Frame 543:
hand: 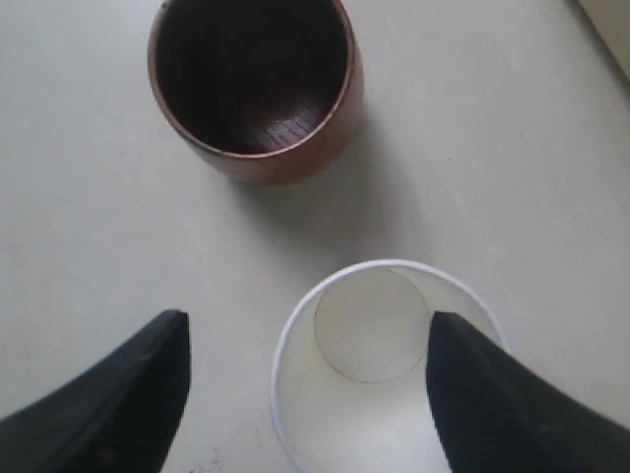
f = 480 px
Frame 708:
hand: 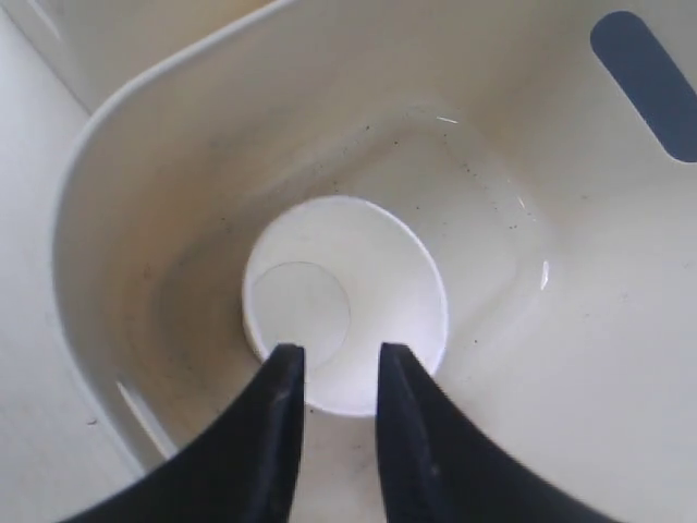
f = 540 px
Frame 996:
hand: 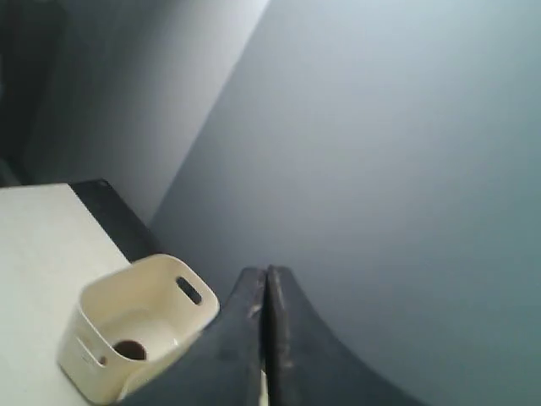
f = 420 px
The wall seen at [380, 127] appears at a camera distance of 92 cm.
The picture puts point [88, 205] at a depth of 135 cm.
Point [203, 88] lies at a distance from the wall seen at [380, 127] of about 57 cm.
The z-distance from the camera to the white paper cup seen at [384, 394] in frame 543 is 21 cm.
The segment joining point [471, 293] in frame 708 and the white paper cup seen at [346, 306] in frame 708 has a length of 8 cm.
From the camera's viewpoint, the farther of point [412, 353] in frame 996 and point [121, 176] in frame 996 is point [121, 176] in frame 996.
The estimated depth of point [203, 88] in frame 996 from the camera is 124 cm.
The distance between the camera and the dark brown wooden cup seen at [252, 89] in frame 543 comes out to 21 cm.
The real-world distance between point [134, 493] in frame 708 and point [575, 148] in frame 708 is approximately 27 cm.
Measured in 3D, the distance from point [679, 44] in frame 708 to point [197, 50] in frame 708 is 20 cm.
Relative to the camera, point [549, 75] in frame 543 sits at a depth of 22 cm.
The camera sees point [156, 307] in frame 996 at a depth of 89 cm.
